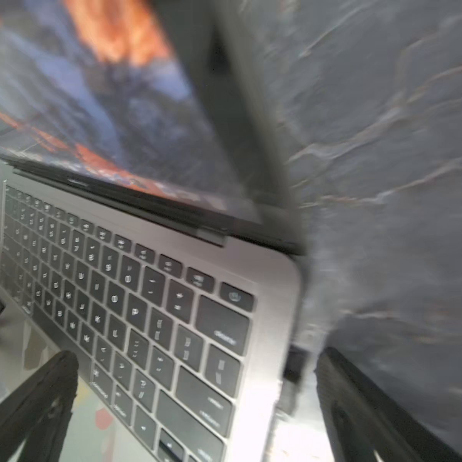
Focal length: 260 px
sideways move to the blurred dark stub at (297,363):
right: 38 millimetres
the blurred dark stub at (297,363) z distance from camera:
99 millimetres
